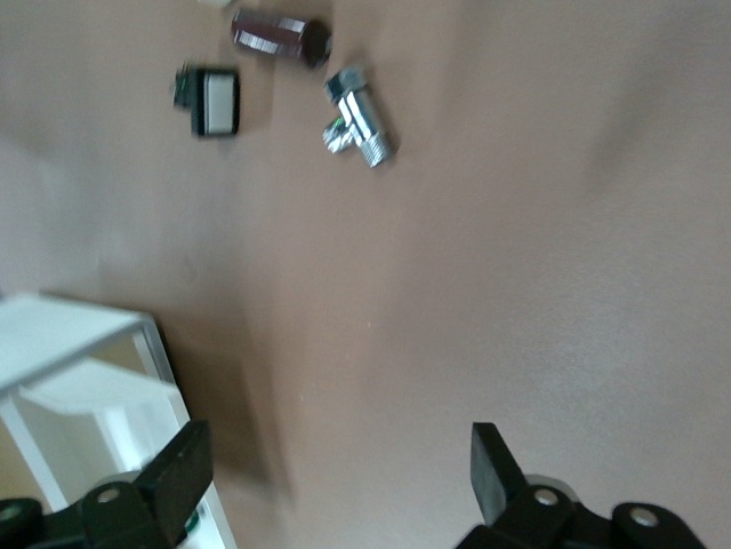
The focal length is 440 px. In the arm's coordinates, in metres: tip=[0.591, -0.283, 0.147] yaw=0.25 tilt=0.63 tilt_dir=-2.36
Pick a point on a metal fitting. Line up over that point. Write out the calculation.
Metal fitting: pixel (359, 126)
Where the gripper would land: (480, 297)
Error right in the picture ≈ -0.078 m
Error up in the picture ≈ 0.103 m
Picture right, in the arm's axes = (cos(yaw), sin(yaw)) = (cos(0.25), sin(0.25)) = (0.969, 0.247)
Picture up, in the arm's axes = (-sin(yaw), cos(yaw)) = (-0.247, 0.969)
Move = error right × picture right + error up × picture up = -0.078 × (0.969, 0.247) + 0.103 × (-0.247, 0.969) = (-0.101, 0.081) m
Target = tip + move = (0.591, -0.283) + (-0.101, 0.081) = (0.490, -0.202) m
Length of the move = √((-0.101)² + 0.081²) = 0.129 m
Lined up to begin with (within 0.02 m)? 0.129 ≥ 0.02, so no
